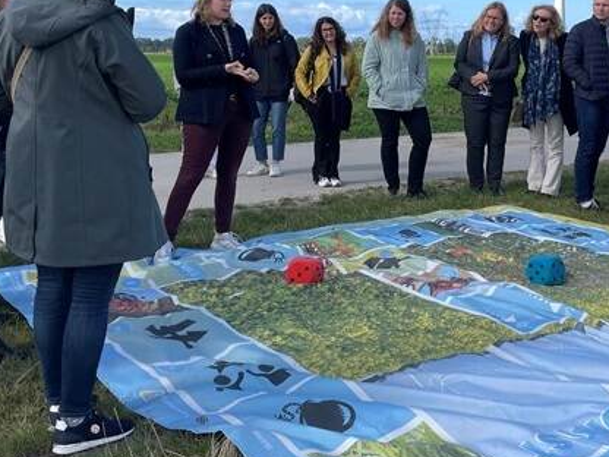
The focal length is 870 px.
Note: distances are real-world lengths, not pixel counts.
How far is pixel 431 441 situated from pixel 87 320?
4.03 feet

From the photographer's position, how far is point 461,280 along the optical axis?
494 centimetres

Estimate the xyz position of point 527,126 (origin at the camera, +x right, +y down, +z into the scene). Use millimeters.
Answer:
(2104, -957, 8002)

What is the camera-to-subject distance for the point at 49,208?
9.30 ft

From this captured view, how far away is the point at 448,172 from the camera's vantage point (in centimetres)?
957

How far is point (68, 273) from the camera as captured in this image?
304 centimetres

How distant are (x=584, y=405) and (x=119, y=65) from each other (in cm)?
210

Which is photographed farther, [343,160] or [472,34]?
[343,160]

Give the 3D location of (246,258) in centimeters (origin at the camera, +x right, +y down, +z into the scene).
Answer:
(-36, 19, 557)

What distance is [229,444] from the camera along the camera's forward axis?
9.58 feet

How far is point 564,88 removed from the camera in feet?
25.8

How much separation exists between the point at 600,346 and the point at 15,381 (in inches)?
101

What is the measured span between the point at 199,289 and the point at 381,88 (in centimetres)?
374

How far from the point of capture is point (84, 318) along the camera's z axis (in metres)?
3.01

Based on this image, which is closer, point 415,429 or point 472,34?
point 415,429

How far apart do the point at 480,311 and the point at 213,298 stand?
56.5 inches

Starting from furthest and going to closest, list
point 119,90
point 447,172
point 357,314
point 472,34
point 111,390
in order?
point 447,172 → point 472,34 → point 357,314 → point 111,390 → point 119,90

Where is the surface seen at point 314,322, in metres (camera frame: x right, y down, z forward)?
(0.05, 0.46, 4.33)

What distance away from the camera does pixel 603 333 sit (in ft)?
13.6

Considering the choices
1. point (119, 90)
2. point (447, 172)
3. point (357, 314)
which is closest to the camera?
point (119, 90)

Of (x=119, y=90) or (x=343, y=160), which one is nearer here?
(x=119, y=90)

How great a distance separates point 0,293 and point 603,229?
4.11 metres

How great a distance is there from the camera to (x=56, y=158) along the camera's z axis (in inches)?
111
